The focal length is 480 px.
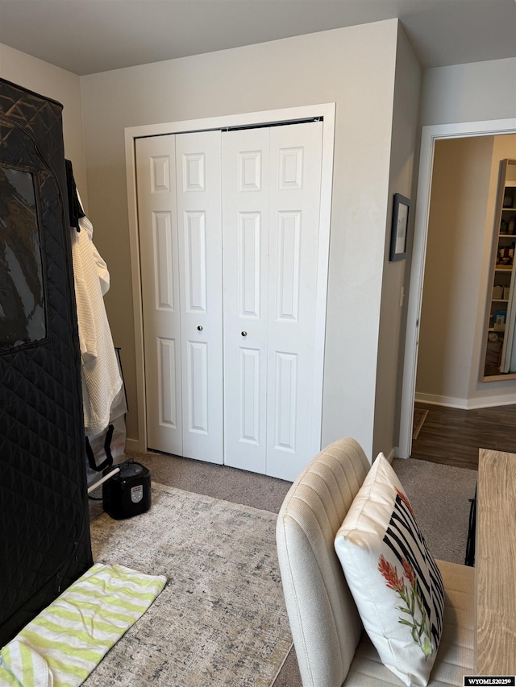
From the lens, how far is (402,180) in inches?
109

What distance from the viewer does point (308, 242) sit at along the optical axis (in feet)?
8.73

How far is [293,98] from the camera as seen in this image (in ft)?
8.42

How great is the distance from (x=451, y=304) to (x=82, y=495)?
3528 millimetres

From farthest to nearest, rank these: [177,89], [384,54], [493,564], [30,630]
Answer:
[177,89] > [384,54] > [30,630] > [493,564]

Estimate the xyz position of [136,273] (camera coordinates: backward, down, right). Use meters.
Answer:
(-3.15, -0.46, -0.79)

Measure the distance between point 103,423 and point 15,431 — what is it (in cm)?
66

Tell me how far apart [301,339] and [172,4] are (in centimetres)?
173

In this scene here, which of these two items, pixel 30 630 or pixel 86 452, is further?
pixel 86 452

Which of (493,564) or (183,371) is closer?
(493,564)

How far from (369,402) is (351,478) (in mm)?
1372

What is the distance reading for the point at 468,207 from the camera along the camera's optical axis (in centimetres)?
415

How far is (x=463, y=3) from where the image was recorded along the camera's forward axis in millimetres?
2117

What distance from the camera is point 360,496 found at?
4.04 feet

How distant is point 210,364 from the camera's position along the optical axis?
10.1 ft

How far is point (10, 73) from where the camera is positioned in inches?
104

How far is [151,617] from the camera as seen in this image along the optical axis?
189 cm

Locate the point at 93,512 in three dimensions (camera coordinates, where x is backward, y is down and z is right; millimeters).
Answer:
(-2625, 920, -896)

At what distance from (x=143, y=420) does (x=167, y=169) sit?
1.66m

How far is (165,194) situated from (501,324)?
3.47 meters

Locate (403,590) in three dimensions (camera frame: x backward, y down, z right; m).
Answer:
(-1.08, 0.55, 0.32)

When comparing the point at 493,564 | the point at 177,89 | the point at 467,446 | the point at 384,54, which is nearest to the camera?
the point at 493,564

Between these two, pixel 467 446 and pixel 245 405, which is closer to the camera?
pixel 245 405
